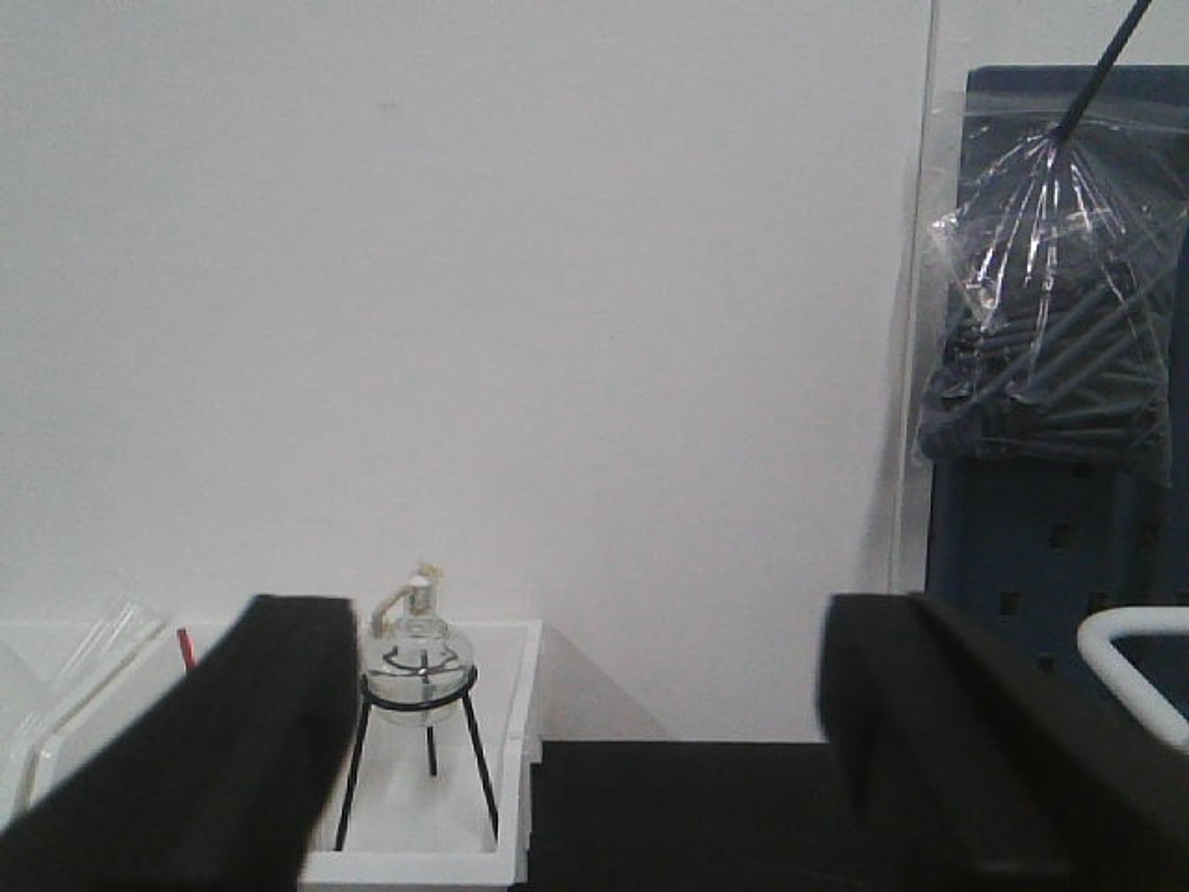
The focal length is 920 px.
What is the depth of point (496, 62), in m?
0.685
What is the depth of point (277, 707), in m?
0.091
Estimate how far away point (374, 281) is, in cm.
72.0
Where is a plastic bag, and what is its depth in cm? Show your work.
Pixel: (1054, 255)
Opposite edges: (1039, 457), (1064, 97)
Apparent span = sqrt((1064 - 1039)^2 + (457 - 97)^2) = 361 px
True span: about 26.2 cm
Depth = focal length * true span / apparent span = 920 * 26.2 / 361 = 66.8 cm
